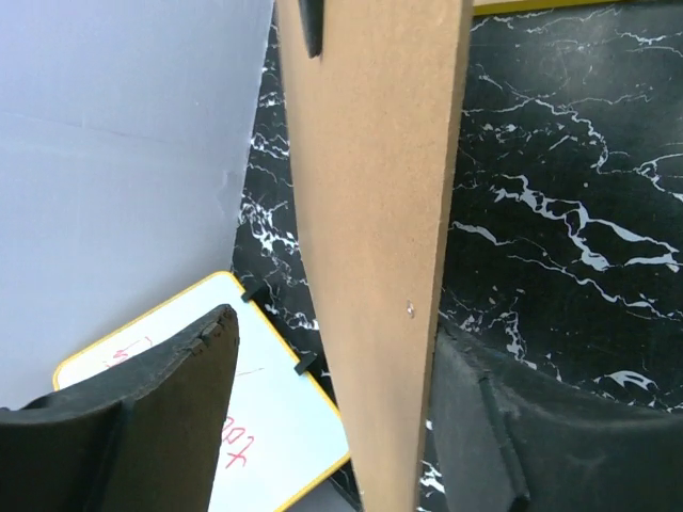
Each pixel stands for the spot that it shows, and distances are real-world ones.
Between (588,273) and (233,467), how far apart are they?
0.403 meters

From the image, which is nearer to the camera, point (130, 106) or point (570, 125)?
point (570, 125)

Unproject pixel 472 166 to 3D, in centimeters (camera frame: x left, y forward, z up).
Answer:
(-12.0, 42.6, 8.2)

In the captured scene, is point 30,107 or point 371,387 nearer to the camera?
point 371,387

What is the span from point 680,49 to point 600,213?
0.118 metres

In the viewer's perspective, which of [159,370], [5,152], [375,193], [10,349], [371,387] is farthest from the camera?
[10,349]

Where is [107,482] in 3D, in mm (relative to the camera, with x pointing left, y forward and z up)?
(32, 62, -31)

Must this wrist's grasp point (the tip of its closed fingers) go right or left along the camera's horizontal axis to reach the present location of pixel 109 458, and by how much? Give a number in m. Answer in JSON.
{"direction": "left", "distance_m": 0.027}

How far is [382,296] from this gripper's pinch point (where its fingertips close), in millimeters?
25

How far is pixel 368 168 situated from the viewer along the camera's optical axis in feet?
0.536

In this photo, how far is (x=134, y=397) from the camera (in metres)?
0.076

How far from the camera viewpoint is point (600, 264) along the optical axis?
13.67 inches

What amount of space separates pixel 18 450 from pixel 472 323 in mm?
413

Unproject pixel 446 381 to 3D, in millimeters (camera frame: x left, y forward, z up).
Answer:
(-25, 110, -30)

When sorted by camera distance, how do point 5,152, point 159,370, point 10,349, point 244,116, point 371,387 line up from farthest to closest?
1. point 244,116
2. point 10,349
3. point 5,152
4. point 371,387
5. point 159,370

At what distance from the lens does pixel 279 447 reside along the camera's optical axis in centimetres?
50.8

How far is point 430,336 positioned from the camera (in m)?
0.125

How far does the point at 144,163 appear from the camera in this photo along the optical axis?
24.52 inches

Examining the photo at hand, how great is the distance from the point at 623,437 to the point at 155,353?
89 mm

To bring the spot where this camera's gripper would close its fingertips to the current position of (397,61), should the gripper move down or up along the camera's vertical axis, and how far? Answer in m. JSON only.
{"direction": "up", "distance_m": 0.072}

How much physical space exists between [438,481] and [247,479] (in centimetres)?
20.0

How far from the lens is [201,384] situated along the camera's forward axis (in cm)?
10.6

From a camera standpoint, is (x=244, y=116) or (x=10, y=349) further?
(x=244, y=116)

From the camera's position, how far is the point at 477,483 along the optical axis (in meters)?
0.086

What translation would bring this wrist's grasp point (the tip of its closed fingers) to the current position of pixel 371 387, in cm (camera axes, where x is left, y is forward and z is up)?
(-1.8, 4.3, -3.6)

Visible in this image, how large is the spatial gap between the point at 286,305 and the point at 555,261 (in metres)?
0.368

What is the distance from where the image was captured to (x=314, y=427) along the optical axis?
52.1 cm
